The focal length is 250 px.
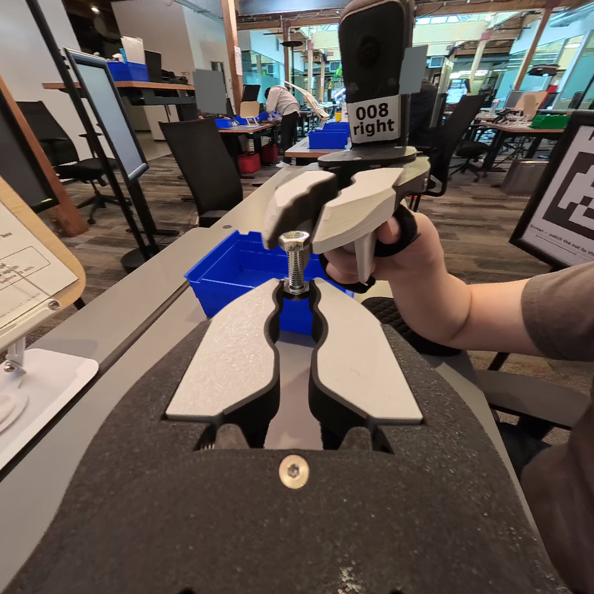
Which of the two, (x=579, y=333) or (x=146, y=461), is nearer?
(x=146, y=461)

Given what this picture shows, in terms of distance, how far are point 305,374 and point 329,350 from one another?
331 millimetres

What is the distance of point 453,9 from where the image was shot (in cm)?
475.7

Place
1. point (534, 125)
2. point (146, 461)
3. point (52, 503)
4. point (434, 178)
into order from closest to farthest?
point (146, 461) < point (52, 503) < point (434, 178) < point (534, 125)

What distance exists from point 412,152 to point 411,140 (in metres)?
2.08

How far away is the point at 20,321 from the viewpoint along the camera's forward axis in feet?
0.94

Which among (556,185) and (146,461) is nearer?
(146,461)

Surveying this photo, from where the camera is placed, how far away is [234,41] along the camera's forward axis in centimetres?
484.1

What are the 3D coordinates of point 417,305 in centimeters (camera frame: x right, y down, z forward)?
(15.8, 1.1, 32.6)

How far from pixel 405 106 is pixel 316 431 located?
0.35 m

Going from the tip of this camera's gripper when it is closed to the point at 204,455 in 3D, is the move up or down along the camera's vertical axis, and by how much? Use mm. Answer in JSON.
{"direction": "down", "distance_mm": 41}

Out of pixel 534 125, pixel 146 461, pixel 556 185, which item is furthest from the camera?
pixel 534 125

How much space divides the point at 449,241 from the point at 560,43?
5993 mm

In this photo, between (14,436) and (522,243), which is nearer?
(14,436)

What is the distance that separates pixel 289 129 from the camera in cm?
362.8

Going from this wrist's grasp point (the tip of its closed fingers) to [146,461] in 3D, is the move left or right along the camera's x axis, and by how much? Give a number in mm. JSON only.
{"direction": "left", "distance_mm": 32}

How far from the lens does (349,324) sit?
0.312ft

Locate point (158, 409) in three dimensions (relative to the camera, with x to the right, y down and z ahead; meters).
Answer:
(-0.036, 0.029, 0.064)

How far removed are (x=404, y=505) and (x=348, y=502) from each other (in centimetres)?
1.0

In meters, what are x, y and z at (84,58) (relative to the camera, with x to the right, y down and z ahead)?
(-0.568, -0.639, 0.668)

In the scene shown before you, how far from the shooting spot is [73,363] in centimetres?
40.9

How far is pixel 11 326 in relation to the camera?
0.28 meters

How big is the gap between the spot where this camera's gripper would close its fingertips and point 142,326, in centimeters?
45.8

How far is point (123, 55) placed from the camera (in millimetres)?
1713

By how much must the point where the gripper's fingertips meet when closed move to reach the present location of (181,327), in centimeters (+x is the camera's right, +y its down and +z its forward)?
(-22.2, 6.6, 33.6)

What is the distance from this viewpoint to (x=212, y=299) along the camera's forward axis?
0.46 metres
